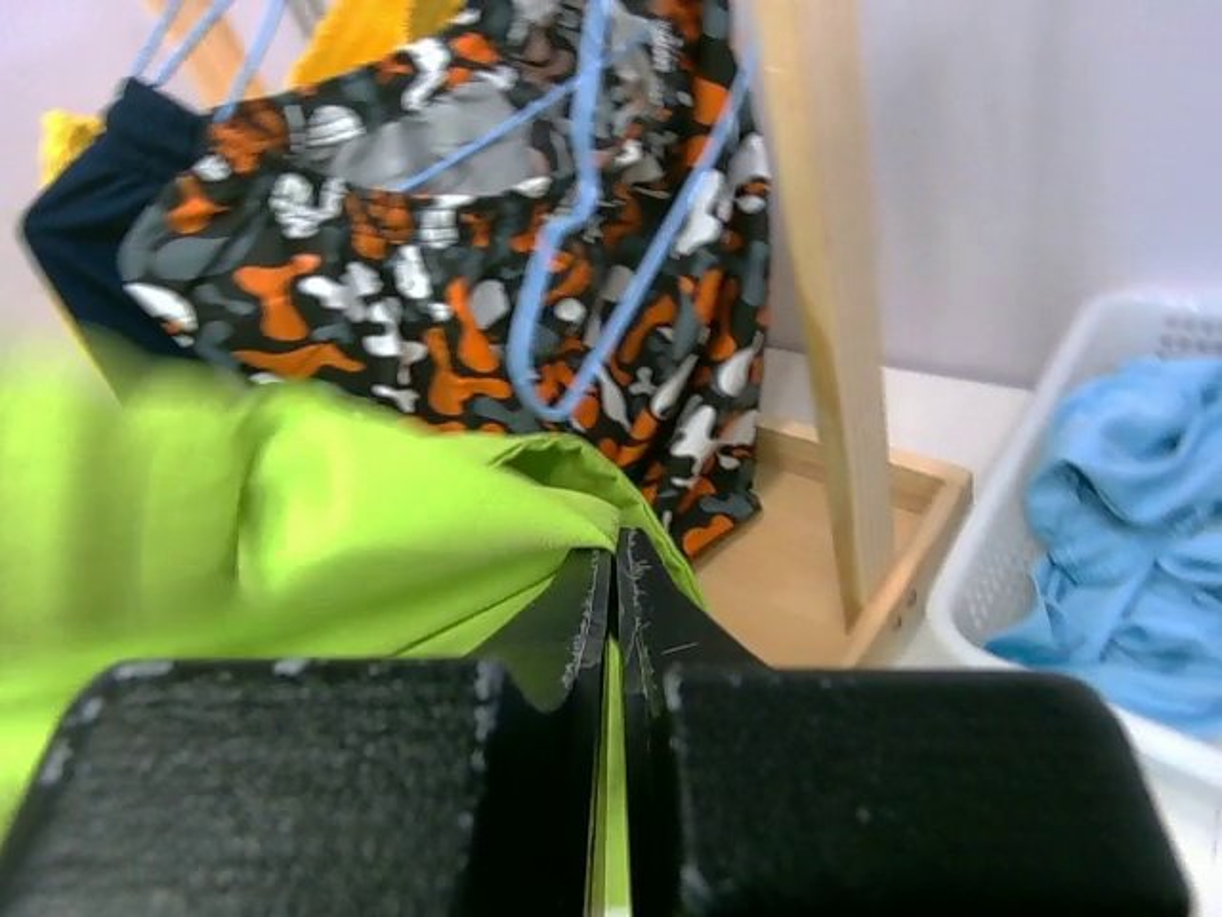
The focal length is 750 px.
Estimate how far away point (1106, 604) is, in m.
0.447
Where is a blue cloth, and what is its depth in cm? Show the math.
Location: (83, 214)
Edge pixels: (104, 328), (118, 95)
Apparent span = √((118 - 104)² + (328 - 95)²) = 233 px
Actual span ≈ 11.3 cm
Depth = focal length × actual span / apparent span = 750 × 11.3 / 233 = 36.4 cm
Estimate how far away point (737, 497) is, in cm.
57.7
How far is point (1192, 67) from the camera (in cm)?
44.1
